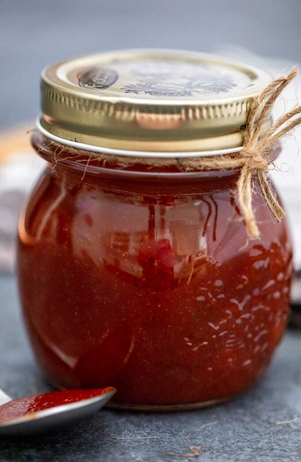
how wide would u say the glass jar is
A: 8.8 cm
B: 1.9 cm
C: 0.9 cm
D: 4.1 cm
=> A
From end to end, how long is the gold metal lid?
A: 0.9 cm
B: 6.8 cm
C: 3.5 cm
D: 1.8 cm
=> B
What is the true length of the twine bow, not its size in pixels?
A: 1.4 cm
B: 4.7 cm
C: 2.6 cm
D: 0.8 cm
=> B
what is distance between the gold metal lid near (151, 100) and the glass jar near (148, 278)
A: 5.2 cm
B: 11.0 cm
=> A
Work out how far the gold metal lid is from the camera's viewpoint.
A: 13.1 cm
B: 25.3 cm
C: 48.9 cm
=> B
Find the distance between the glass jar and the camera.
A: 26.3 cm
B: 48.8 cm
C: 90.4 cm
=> A
